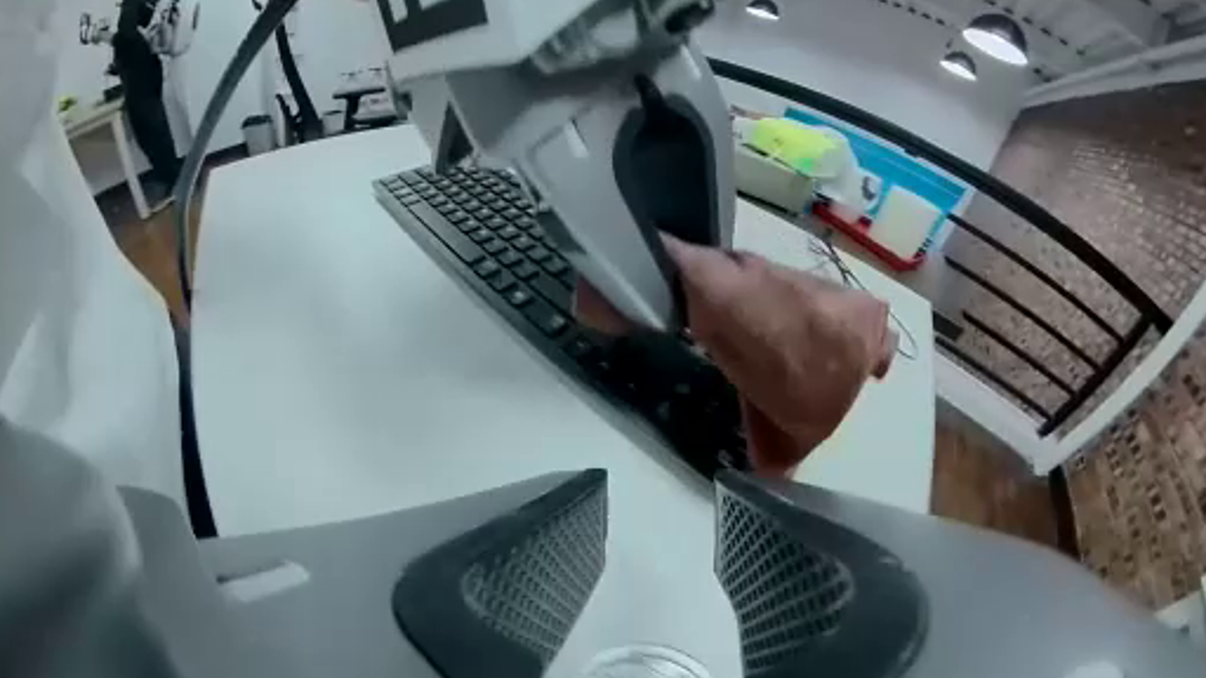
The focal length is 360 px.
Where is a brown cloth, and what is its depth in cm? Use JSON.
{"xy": [797, 344], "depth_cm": 11.8}
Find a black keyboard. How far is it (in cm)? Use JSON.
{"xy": [476, 227], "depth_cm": 26.0}
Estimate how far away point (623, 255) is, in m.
0.125
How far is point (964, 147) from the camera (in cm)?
348.3
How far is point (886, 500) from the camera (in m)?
0.174
